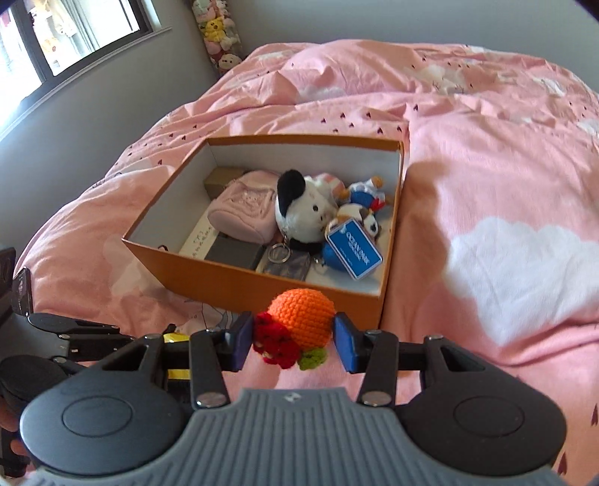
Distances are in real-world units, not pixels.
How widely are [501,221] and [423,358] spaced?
0.614 feet

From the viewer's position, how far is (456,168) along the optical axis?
27.5 cm

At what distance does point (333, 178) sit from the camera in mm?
369

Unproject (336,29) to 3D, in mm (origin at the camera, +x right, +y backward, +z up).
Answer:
(283, -1481, 1547)

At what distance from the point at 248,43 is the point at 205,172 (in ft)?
6.564

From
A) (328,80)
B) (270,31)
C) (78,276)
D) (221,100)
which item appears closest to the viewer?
(78,276)

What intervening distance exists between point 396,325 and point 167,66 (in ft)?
6.586

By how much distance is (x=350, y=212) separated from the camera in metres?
0.316

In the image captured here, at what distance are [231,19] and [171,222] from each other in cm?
205.3

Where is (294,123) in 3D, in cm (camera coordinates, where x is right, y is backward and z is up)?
(-0.2, -50.5, 25.0)

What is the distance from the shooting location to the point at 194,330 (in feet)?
1.093

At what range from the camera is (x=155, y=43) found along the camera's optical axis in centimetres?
127.6

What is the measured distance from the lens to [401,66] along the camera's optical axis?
0.562 meters

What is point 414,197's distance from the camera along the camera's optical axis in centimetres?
29.2

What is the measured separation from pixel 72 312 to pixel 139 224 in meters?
0.161

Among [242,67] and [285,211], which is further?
[242,67]

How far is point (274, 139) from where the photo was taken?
1.212 feet

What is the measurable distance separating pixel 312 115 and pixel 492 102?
1.423ft

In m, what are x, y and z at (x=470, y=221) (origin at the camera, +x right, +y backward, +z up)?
(0.156, -0.215, 0.028)

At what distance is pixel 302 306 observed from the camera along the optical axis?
0.131m

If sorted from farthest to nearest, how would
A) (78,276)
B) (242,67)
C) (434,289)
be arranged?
1. (242,67)
2. (78,276)
3. (434,289)

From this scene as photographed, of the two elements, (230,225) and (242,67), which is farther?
(242,67)

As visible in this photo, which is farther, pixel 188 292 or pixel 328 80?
pixel 328 80
